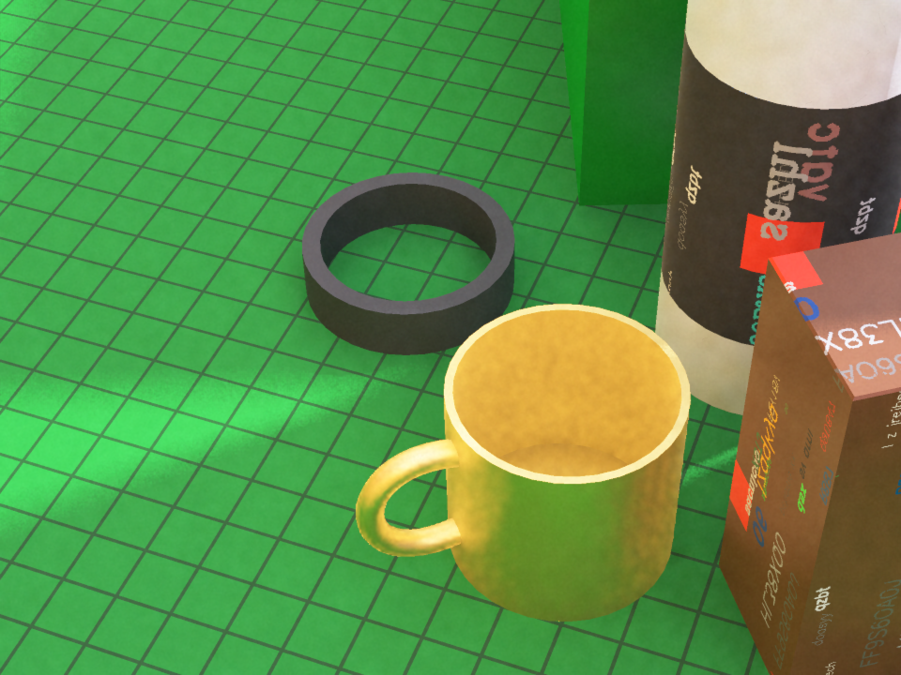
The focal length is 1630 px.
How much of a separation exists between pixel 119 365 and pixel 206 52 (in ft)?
0.740

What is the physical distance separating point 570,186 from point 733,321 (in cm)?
16.0

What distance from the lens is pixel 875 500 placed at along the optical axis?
1.612 ft

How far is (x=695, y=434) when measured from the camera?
65.3 centimetres

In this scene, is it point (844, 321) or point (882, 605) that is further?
point (882, 605)

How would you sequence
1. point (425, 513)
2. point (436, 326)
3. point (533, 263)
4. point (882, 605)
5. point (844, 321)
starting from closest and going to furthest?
point (844, 321)
point (882, 605)
point (425, 513)
point (436, 326)
point (533, 263)

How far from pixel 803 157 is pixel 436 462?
0.165 metres

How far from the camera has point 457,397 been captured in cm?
58.4

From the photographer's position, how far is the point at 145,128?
0.800 m

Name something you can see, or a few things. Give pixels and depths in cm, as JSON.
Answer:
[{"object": "mug", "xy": [555, 424], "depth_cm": 63.8}]

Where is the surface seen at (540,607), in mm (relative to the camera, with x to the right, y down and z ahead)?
(32, 97, 586)

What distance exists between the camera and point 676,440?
550 mm

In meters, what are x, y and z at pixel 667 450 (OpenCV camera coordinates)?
(0.073, 0.038, 0.547)

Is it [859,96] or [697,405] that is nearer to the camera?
[859,96]

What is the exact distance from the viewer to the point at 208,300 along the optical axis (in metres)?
0.713

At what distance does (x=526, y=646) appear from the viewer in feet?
1.914

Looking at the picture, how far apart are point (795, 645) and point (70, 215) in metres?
0.394

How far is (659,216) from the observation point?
29.42 inches
